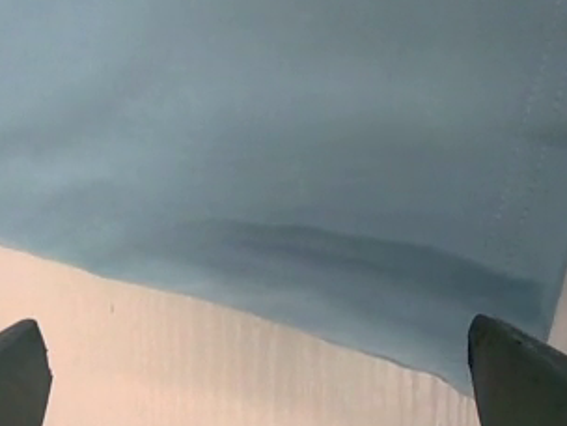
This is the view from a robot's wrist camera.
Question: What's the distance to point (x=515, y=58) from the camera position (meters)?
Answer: 0.187 m

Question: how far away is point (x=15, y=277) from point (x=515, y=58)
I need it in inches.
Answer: 7.1 in

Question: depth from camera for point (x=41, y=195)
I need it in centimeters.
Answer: 24.3 cm

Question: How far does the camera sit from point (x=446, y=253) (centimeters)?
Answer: 20.2 cm

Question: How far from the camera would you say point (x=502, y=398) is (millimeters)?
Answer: 129 mm

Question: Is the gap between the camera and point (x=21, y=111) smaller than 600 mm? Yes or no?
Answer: yes

